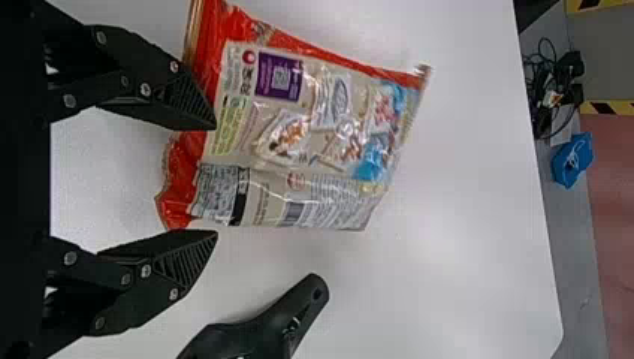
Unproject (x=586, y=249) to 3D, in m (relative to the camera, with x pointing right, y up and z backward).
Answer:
(2.114, -0.567, -2.569)

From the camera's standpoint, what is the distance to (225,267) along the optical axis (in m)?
0.293

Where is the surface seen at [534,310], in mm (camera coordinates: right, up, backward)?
(438, -273, -664)

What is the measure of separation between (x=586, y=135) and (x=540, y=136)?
0.456 meters

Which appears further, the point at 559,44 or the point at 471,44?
the point at 559,44

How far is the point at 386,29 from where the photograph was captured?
1.068 feet

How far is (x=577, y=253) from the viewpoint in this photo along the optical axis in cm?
249.9

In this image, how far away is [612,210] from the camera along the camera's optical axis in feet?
8.119

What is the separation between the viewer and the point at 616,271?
9.009 ft

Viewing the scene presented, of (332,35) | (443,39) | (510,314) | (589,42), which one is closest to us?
(332,35)

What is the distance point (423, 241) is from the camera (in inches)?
16.79

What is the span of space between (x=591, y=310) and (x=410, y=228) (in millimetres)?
3590

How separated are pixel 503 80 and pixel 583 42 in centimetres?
186.0

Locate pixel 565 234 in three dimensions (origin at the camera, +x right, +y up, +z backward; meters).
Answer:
(1.761, -0.405, -2.324)

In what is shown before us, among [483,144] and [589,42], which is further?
[589,42]

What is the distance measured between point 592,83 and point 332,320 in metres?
2.215

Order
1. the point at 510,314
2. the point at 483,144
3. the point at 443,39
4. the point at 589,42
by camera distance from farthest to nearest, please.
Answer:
the point at 589,42, the point at 510,314, the point at 483,144, the point at 443,39

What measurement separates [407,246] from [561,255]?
102.23 inches

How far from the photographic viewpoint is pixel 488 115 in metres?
0.435

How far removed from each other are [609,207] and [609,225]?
0.632 ft

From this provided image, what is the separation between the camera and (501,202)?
502 millimetres

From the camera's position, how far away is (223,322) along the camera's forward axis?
30.2cm

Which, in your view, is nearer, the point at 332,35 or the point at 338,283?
the point at 332,35
